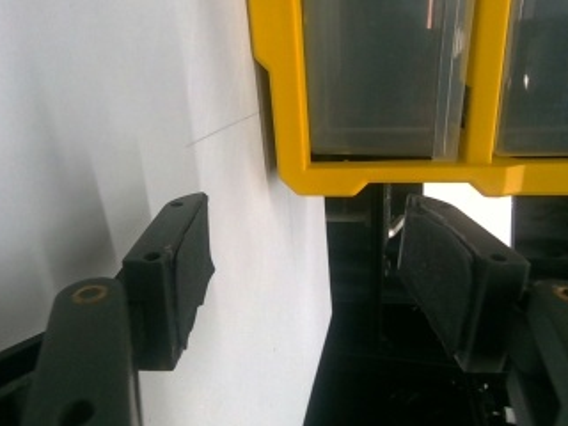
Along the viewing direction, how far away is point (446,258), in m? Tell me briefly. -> The camera sees point (446,258) at a depth of 0.084 meters.
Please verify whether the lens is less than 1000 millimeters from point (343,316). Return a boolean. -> False
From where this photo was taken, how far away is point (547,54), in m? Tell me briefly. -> Point (547,54) has a depth from the camera of 0.179 meters.
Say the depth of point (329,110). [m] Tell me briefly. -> Looking through the camera, point (329,110) is about 0.214 meters away.
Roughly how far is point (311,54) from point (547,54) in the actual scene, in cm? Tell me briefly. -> The 3D distance between point (311,54) and point (547,54) comes to 11.0 centimeters.
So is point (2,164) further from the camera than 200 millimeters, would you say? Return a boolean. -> False
